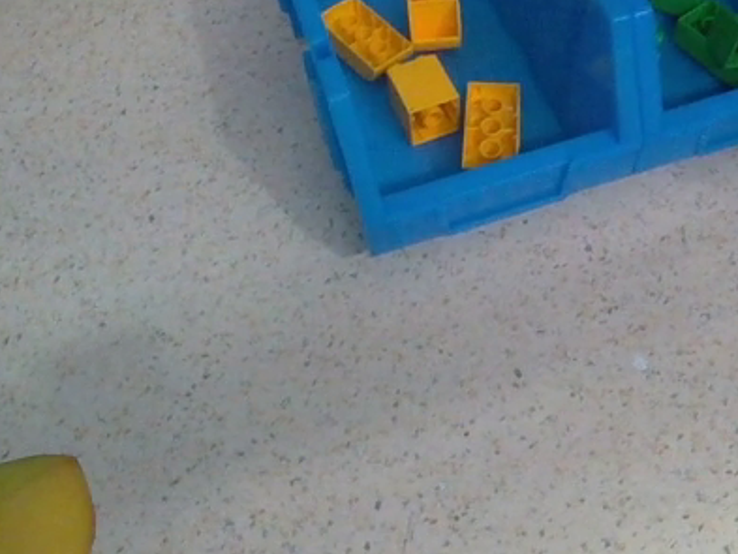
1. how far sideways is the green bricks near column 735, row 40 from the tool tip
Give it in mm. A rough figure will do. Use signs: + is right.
166
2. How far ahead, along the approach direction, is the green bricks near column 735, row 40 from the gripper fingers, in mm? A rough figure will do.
366
